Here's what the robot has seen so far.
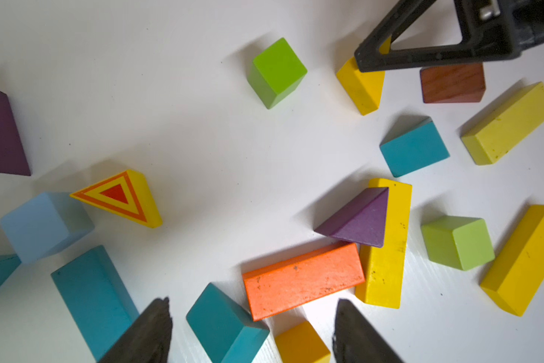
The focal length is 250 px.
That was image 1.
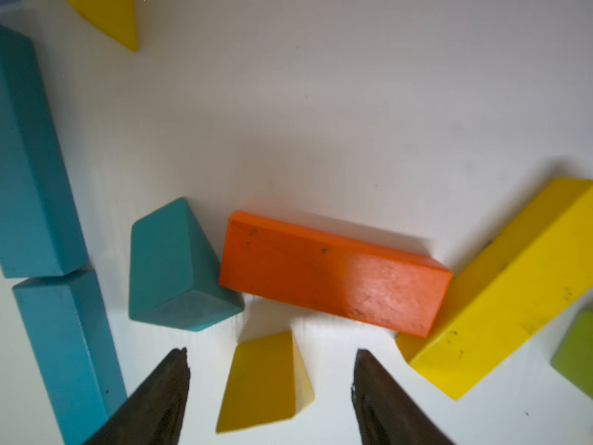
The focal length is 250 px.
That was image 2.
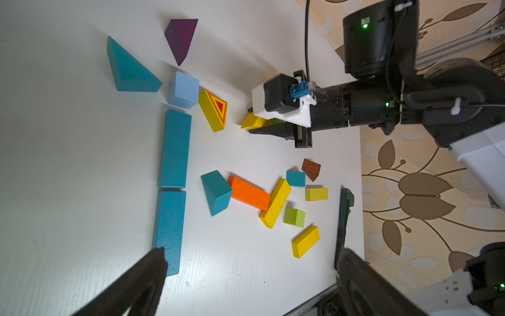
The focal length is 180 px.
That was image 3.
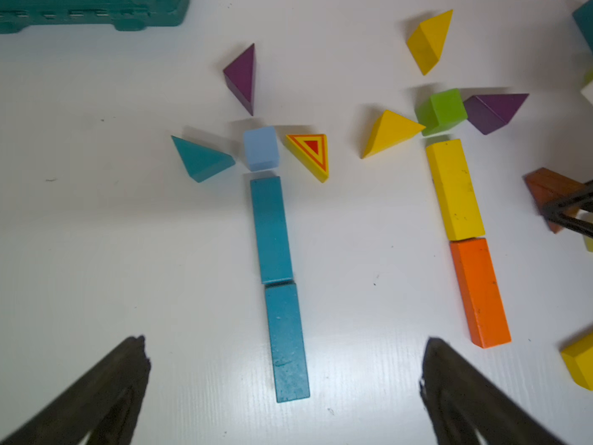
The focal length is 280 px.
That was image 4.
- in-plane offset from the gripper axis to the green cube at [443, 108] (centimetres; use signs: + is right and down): [+15.0, -3.4]
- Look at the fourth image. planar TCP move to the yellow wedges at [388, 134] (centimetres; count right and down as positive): [+9.8, -1.5]
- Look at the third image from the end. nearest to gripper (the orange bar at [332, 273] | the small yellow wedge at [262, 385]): small yellow wedge
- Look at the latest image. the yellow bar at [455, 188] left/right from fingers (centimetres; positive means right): +16.4
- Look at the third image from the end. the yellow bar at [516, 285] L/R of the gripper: right
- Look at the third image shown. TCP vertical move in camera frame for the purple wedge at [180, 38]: up
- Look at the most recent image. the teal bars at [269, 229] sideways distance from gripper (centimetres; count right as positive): -1.4
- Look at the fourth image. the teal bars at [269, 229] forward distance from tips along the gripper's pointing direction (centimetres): 15.5
